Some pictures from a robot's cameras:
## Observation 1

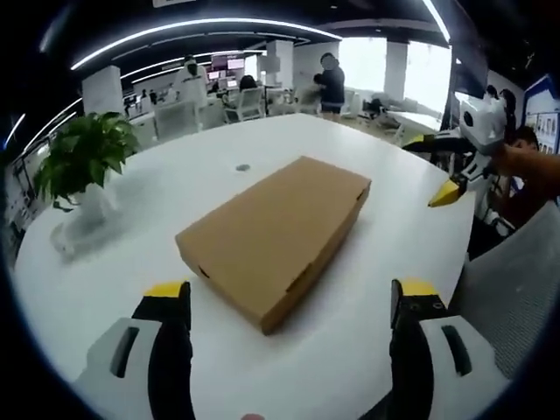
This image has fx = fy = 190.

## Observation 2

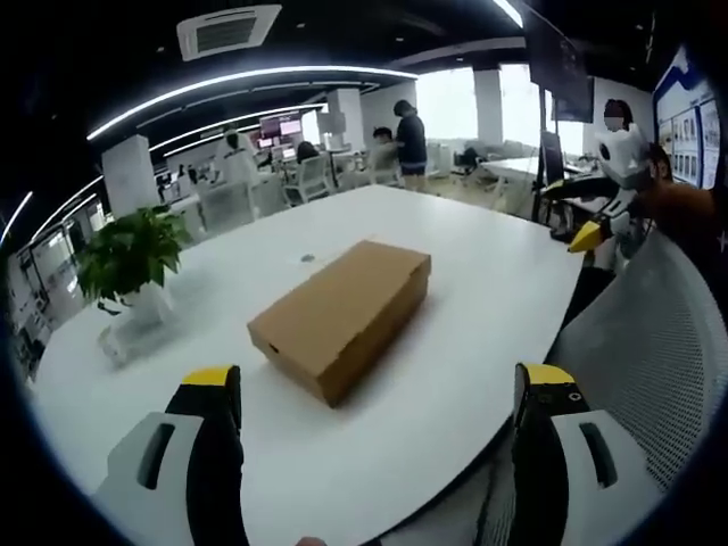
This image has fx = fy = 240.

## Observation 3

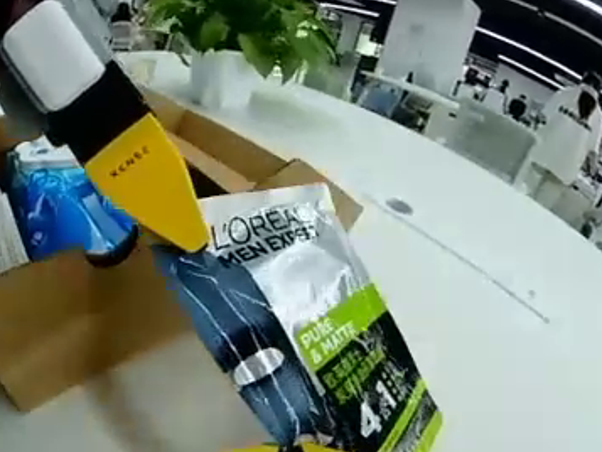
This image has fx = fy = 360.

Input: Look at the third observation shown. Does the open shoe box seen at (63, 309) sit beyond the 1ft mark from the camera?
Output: Nope.
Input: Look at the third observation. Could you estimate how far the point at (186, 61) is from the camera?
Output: 2.5ft.
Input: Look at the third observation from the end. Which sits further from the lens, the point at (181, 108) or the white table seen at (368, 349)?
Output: The point at (181, 108) sits farther back.
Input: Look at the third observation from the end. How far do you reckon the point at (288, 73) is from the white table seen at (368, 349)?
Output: Around 22.4ft.
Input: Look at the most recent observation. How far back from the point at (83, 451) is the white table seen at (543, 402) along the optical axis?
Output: Roughly 0.3ft.
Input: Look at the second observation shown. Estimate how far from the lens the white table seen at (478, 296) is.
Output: About 1.5ft.
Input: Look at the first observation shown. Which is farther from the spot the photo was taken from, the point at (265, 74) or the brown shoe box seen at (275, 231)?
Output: The point at (265, 74) lies farther out.
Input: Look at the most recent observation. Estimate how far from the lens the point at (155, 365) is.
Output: I'd say 0.6ft.
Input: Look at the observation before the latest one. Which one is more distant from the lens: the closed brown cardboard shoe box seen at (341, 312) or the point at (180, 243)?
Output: My answer is the point at (180, 243).
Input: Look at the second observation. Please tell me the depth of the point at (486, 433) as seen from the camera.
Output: I'd estimate 0.7ft.
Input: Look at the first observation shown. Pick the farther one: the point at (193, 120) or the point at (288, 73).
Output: The point at (288, 73) is deeper.
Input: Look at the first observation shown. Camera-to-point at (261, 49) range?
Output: Depth: 16.2ft.
